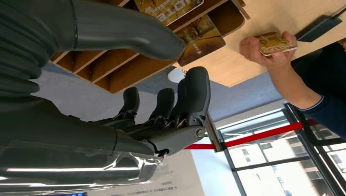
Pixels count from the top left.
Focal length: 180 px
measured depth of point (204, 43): 0.200 m
